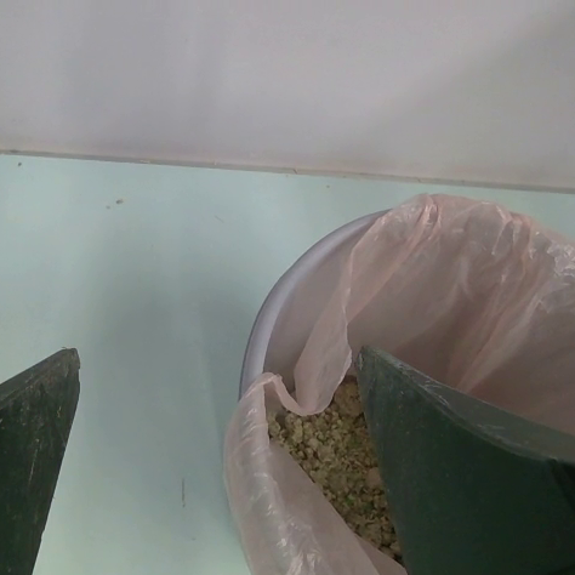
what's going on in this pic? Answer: A gripper's dark fingers are over a round bin lined with a thin plastic bag, with crumbly brownish material inside, on a pale surface by a white wall.
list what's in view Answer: lined bin, plastic bag, crumbly material, dark gripper fingers, pale surface, white wall
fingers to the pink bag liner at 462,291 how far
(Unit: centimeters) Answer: The fingertips are 17.7 centimetres from the pink bag liner at 462,291.
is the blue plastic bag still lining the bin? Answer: The bag lining the bin is pale pink, not blue.
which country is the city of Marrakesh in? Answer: Morocco
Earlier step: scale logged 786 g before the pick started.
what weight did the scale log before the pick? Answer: The scale logged 786 g.
